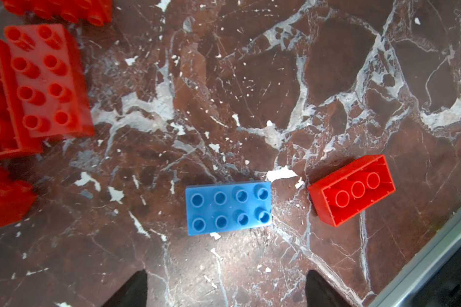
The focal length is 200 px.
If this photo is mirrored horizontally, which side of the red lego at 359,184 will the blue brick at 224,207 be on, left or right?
right
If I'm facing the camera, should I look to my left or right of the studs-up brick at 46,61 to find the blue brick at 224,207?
left
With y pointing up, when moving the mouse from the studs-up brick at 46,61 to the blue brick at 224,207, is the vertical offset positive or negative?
negative
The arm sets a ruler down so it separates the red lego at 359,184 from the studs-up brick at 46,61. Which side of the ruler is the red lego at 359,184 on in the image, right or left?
right
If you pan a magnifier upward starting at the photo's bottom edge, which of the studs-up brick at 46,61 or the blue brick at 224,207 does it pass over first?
the blue brick
